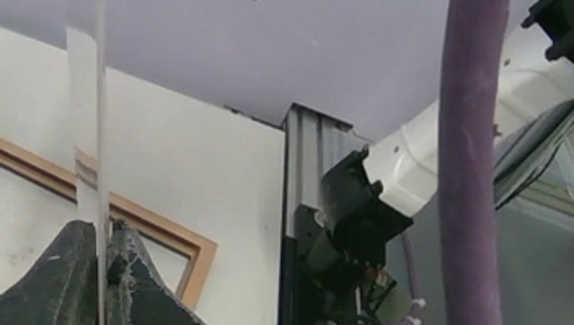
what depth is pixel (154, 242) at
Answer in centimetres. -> Pixel (154, 242) sits about 73.4 cm away.
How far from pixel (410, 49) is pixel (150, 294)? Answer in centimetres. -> That's roughly 91.0 cm.
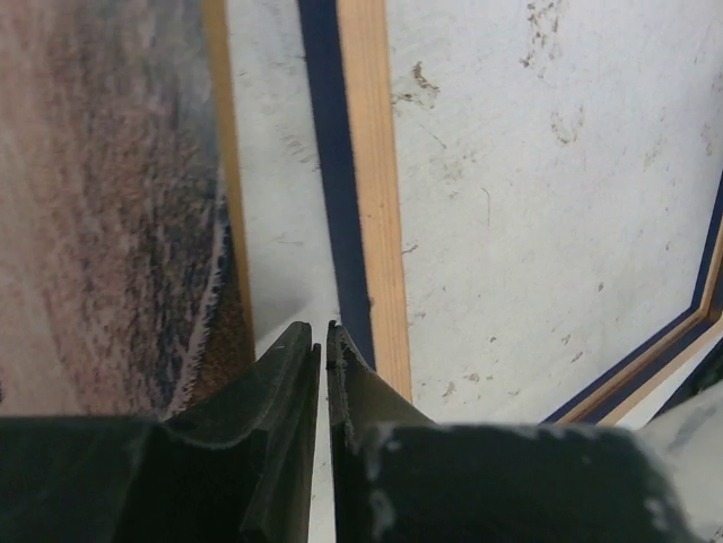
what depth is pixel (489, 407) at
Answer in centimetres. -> Pixel (489, 407) sits about 25.8 cm away.
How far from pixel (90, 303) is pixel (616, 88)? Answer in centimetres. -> That's roughly 24.0 cm.
